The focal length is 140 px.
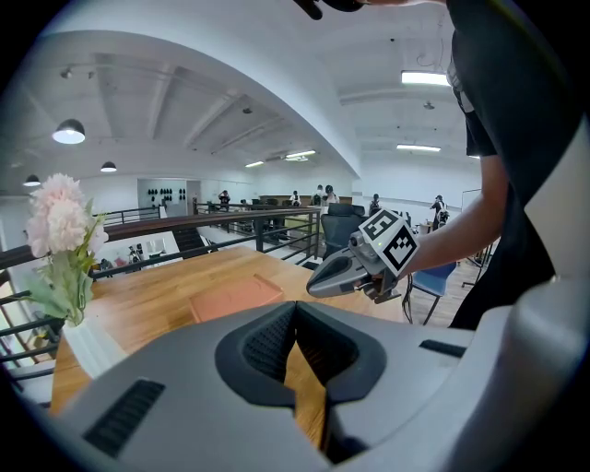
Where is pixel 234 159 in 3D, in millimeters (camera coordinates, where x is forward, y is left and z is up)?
(6125, 3049, 3660)

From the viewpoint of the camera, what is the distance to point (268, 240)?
11.571 feet

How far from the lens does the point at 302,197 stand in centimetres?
577.5

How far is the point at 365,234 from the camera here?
0.21 m

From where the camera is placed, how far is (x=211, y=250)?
3.215ft

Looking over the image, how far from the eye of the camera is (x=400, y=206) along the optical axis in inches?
184.72

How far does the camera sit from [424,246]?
0.669 feet

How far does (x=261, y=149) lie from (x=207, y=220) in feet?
19.26

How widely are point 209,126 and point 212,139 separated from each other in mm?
909

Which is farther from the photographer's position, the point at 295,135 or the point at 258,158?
the point at 258,158

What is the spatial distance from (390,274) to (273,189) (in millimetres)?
6556

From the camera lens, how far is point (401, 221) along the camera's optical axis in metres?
0.17

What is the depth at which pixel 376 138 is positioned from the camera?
390.5 cm

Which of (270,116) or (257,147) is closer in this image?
(270,116)

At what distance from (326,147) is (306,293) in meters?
3.06

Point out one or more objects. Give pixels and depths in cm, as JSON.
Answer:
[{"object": "box", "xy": [235, 296], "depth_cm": 37.5}]

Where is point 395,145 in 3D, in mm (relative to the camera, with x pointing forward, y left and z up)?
(3867, -3566, 3171)

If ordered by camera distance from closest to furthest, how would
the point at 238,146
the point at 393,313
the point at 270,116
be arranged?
the point at 393,313 → the point at 270,116 → the point at 238,146
